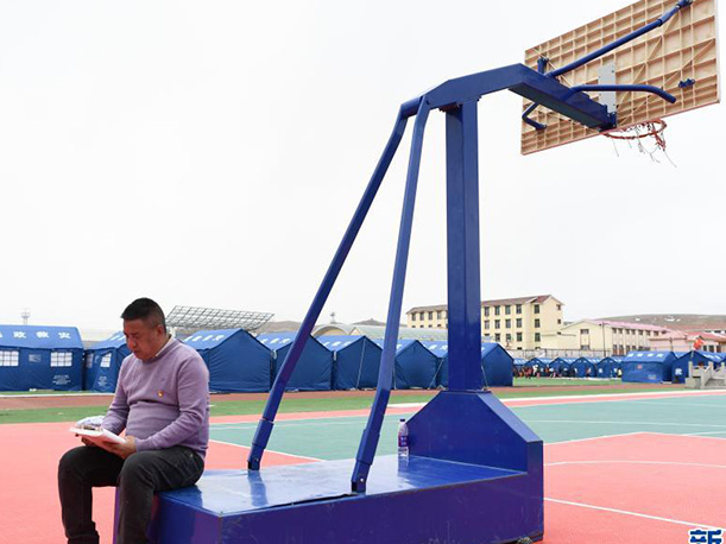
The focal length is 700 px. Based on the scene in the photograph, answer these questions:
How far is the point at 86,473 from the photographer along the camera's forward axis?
12.5 feet

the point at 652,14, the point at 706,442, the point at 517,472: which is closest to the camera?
the point at 517,472

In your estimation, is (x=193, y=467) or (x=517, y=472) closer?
(x=193, y=467)

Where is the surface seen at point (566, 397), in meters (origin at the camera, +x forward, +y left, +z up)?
(24.78, -7.17, -4.44)

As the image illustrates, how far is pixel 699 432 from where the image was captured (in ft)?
39.8

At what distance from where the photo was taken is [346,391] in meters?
29.3

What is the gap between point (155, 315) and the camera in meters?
3.96

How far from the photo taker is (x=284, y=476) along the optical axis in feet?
14.3

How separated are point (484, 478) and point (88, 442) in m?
2.35

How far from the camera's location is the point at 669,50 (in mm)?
7170

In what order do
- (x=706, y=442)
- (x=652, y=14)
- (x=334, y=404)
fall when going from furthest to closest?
(x=334, y=404) > (x=706, y=442) > (x=652, y=14)

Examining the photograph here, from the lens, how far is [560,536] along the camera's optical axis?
4.73 metres

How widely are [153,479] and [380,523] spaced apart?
1235 millimetres

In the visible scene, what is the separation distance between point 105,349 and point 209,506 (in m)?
24.4

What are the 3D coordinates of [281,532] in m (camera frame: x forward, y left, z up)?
(3.41, 0.40, -1.28)

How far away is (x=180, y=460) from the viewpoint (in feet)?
12.3

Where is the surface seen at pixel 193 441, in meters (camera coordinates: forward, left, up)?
(3.86, 0.94, -0.94)

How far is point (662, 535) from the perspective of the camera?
473cm

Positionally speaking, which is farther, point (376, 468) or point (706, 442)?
point (706, 442)

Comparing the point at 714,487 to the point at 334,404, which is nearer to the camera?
the point at 714,487

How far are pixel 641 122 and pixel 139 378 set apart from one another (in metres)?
5.41

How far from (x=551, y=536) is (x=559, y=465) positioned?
3550mm

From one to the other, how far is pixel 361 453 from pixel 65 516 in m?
1.66
